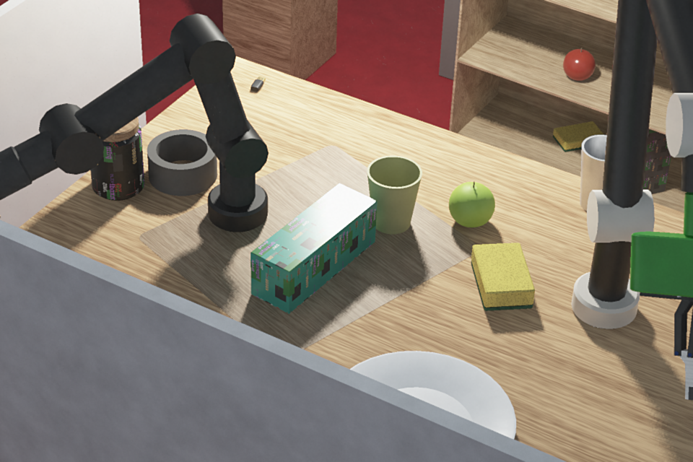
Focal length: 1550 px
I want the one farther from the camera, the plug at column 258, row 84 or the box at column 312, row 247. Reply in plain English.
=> I think the plug.
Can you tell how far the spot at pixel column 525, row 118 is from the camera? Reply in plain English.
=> Depth: 370cm.
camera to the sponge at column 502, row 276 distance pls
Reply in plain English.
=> I'd say 210cm.
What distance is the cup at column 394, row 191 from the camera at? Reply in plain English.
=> Looks like 215cm.
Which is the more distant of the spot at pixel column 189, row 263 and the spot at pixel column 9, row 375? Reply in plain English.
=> The spot at pixel column 189, row 263 is more distant.
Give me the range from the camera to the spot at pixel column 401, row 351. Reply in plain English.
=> Roughly 199cm from the viewpoint.
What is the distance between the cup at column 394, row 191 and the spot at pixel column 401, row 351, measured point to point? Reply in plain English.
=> It comes to 26cm.
